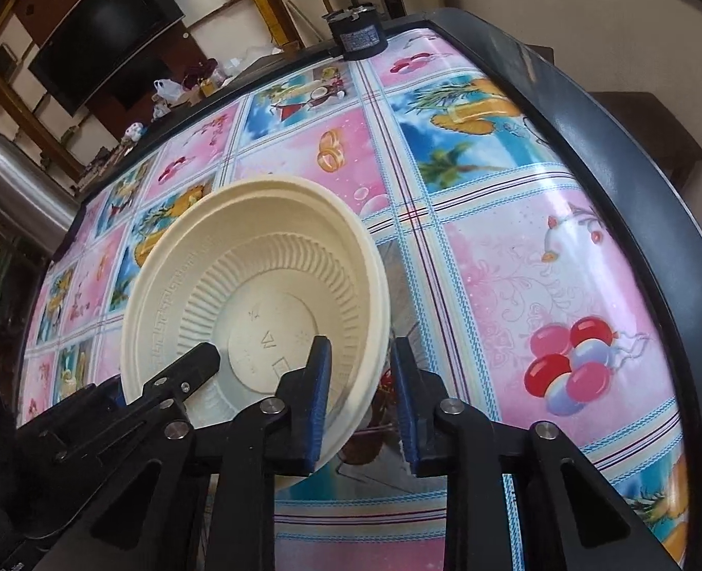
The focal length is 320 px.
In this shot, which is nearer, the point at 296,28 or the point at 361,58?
the point at 361,58

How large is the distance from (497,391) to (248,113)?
35.8 centimetres

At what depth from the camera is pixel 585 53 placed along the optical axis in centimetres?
62.5

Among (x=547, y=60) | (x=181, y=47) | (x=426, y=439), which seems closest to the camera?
(x=426, y=439)

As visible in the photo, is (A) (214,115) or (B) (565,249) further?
(A) (214,115)

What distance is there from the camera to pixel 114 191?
0.394 metres

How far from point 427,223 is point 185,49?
2.335 metres

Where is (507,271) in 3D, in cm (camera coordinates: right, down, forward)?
(7.2, -0.6, 13.4)

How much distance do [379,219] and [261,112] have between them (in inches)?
9.06

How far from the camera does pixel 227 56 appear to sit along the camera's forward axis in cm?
163.4

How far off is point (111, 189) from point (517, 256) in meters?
0.574

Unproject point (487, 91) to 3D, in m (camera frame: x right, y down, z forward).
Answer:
(0.105, -0.149, 0.195)

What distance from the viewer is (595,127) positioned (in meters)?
0.147

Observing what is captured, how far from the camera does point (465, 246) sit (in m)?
0.147

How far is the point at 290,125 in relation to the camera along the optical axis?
26.5 cm

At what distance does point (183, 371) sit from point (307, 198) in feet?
0.326

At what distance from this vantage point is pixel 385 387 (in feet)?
0.441

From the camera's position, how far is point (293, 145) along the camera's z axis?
0.247 m

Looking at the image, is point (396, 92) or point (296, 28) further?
point (296, 28)

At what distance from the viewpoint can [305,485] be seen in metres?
0.127

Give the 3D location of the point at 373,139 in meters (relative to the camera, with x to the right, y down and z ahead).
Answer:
(0.016, -0.104, 0.209)

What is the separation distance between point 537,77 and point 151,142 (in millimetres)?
530

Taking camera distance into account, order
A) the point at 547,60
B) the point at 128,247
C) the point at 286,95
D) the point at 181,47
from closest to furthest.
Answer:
the point at 547,60 < the point at 128,247 < the point at 286,95 < the point at 181,47
